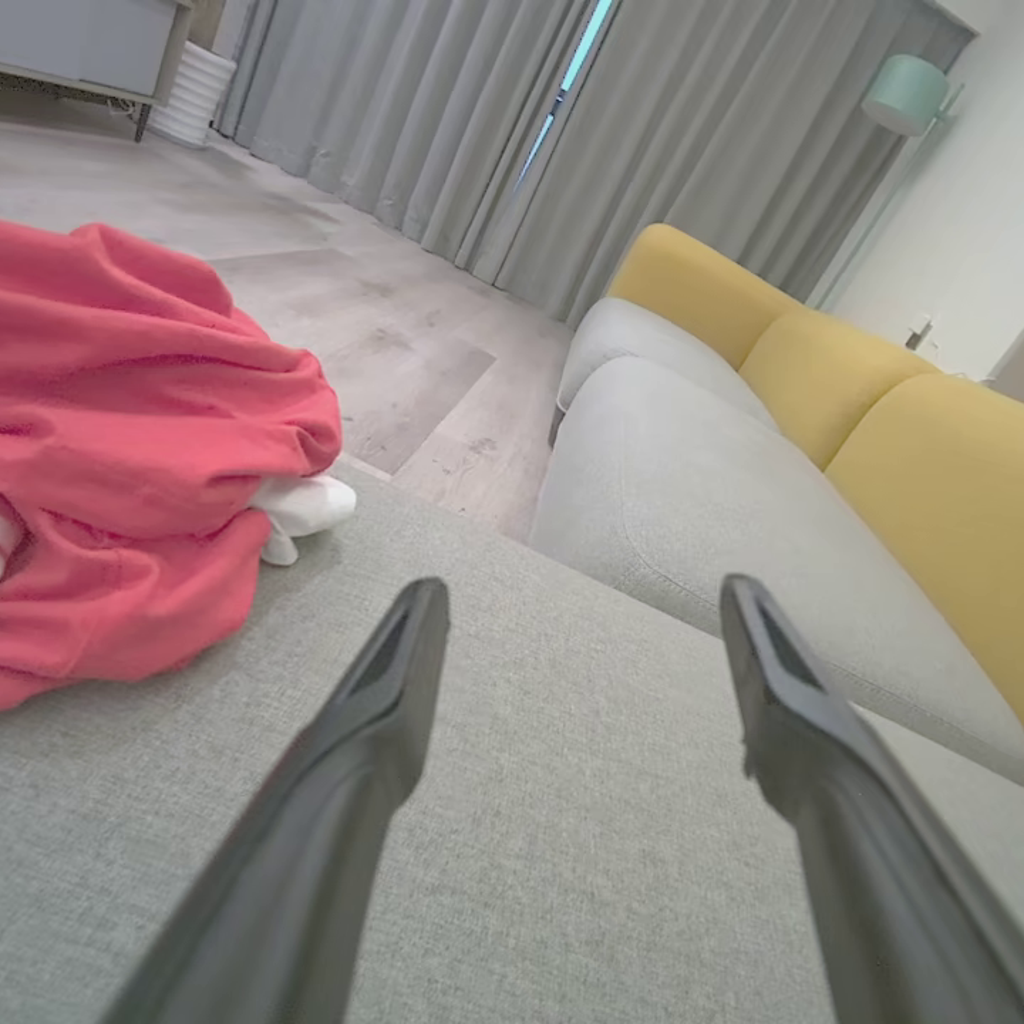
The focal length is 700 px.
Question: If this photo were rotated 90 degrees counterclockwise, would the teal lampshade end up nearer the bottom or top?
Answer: Top.

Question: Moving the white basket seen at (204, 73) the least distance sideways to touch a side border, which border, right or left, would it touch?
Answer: Left.

